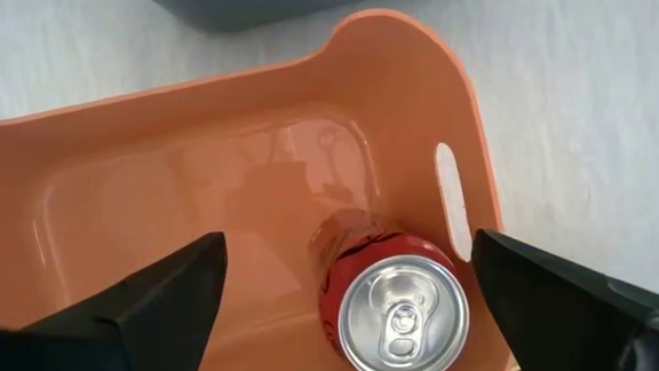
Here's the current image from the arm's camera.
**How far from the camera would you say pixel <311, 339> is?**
around 0.264 meters

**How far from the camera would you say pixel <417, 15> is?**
around 0.280 meters

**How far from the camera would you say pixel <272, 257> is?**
around 0.272 meters

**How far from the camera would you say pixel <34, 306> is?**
around 0.237 meters

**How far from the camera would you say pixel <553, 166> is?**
around 0.296 meters

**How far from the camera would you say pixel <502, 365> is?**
around 0.164 meters

